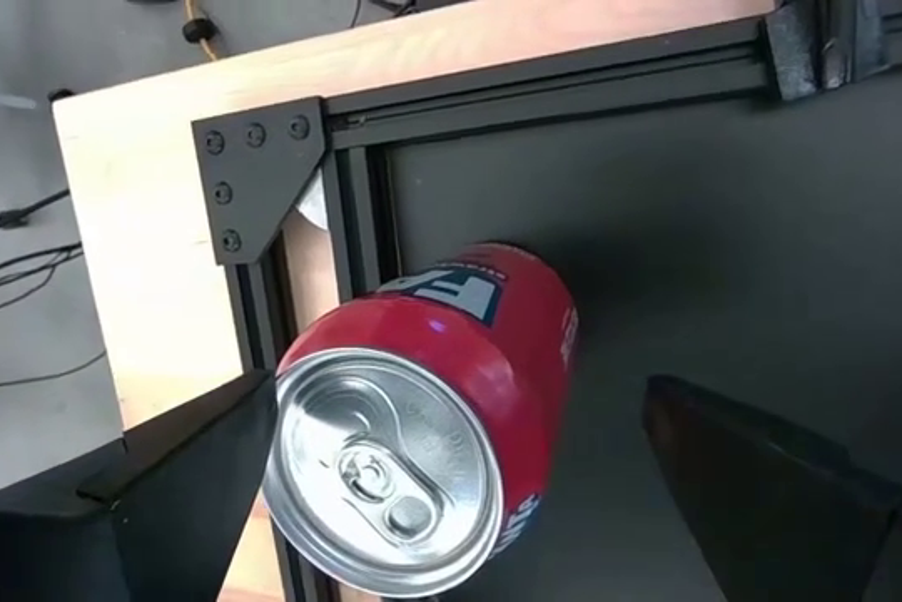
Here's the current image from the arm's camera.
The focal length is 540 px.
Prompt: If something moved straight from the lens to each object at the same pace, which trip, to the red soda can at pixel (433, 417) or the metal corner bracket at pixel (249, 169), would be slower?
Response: The metal corner bracket

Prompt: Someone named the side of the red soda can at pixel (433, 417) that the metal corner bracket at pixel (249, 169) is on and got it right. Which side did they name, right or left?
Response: Left

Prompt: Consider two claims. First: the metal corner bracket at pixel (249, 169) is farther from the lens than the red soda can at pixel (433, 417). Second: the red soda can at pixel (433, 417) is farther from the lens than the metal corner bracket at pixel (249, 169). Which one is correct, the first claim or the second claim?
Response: The first claim

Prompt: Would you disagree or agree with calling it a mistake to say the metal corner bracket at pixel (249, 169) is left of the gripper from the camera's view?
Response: Disagree

